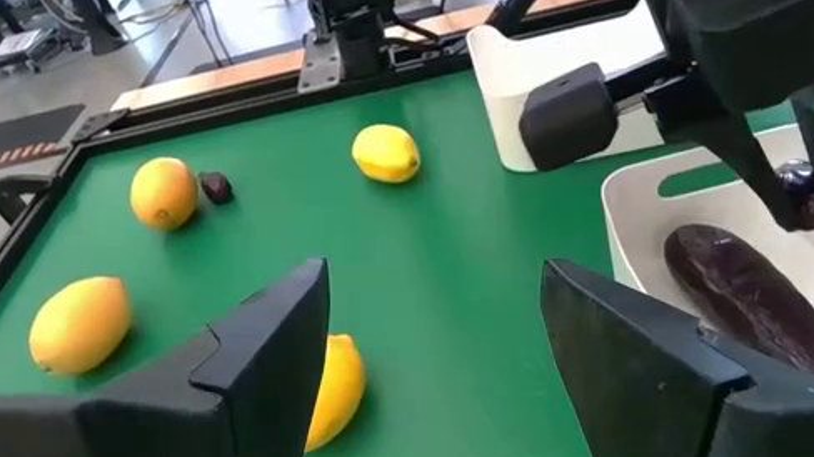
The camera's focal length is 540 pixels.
Which way is the dark purple eggplant at (748, 299) from the gripper, left or right? Answer: Right.
fingertips to the yellow fruit at (80, 326), forward component along the gripper's axis only? A rough figure will do. Answer: About 22 cm.
Given the gripper's current pointing direction, how far ahead of the fingertips is the dark purple eggplant at (748, 299)? A rough figure will do. Answer: About 15 cm.
